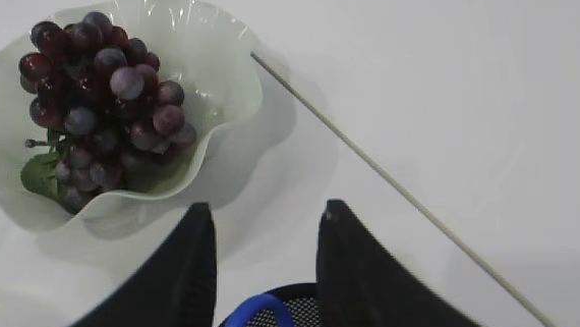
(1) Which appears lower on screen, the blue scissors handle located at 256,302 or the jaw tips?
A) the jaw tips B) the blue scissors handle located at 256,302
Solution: B
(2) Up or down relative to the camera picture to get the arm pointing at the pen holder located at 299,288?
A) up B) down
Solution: B
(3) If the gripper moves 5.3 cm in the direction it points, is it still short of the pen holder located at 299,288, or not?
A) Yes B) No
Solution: B
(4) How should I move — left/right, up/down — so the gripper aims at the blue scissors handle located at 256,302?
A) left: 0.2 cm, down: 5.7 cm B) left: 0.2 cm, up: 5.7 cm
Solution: A
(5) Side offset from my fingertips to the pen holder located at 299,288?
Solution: right: 1.3 cm
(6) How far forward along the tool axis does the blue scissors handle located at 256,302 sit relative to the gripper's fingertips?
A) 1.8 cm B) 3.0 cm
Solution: B
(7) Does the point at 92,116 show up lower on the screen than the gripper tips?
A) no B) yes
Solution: A
